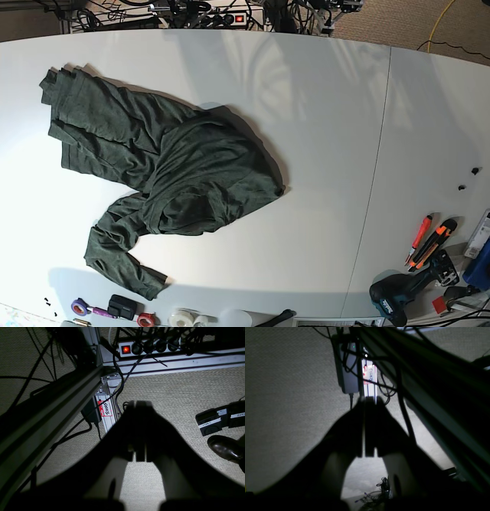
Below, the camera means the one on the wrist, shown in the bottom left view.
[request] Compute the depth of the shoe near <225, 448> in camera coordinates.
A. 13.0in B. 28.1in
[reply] B
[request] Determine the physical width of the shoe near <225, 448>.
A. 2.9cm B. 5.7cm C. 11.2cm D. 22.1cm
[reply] C
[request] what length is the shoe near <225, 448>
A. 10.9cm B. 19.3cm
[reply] B
